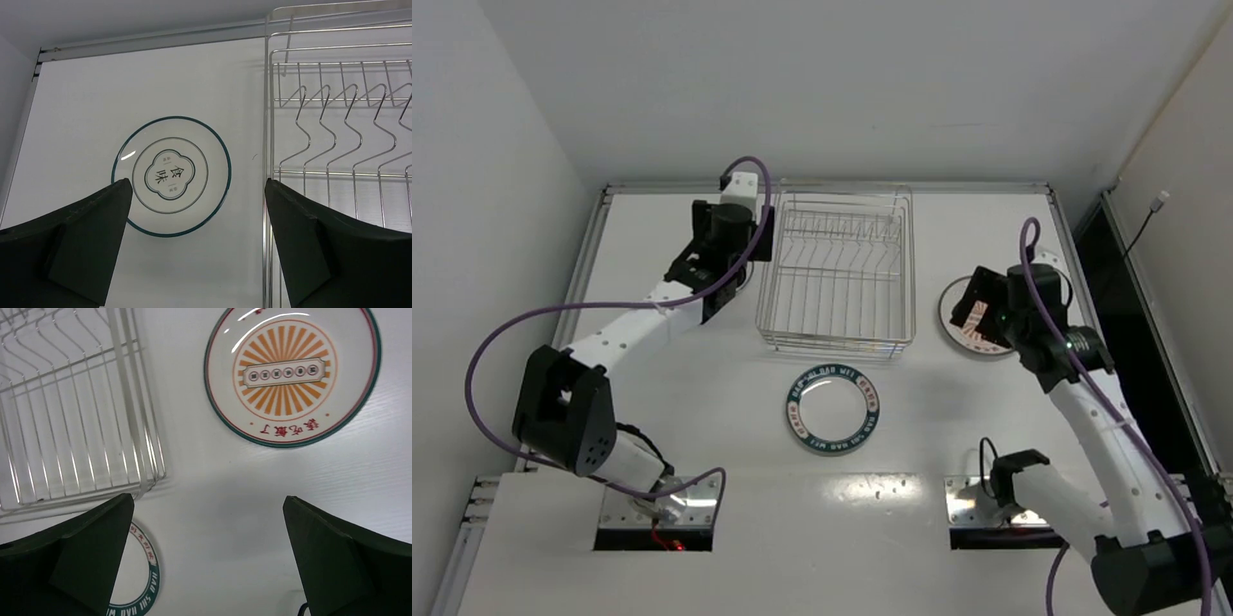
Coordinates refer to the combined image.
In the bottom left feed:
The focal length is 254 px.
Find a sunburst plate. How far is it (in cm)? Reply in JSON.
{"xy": [292, 373], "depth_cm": 31.3}
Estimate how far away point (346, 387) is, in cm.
29.8
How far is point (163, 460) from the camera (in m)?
0.366
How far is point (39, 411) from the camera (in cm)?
42.3
